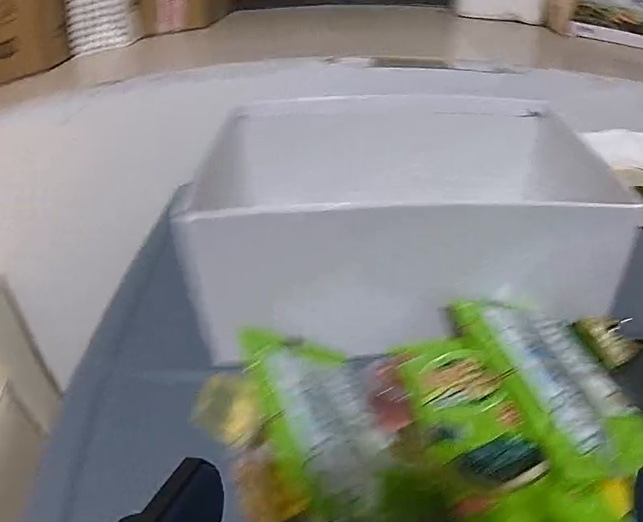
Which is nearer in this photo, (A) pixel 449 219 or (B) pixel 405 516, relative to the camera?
(B) pixel 405 516

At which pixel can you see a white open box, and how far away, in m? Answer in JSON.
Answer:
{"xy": [408, 233], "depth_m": 0.280}

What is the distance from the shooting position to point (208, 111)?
0.575 metres

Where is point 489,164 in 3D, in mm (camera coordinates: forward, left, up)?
(468, -161, 98)

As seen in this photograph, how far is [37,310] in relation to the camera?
0.768 meters

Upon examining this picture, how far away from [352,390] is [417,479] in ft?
0.242

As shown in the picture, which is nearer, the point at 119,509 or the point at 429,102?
the point at 119,509

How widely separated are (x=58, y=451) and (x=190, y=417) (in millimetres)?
102

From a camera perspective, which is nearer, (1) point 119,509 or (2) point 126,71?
(1) point 119,509

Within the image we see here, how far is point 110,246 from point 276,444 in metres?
0.554

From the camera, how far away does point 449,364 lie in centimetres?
26.3

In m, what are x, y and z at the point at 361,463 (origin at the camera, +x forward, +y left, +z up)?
(0.222, -0.016, -0.095)

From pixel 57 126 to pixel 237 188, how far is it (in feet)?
1.106

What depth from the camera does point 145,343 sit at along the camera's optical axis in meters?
0.369

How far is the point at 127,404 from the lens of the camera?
1.053ft

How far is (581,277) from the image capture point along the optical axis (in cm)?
29.8

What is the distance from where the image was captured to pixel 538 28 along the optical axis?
2.553 feet

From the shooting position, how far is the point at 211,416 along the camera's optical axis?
279mm
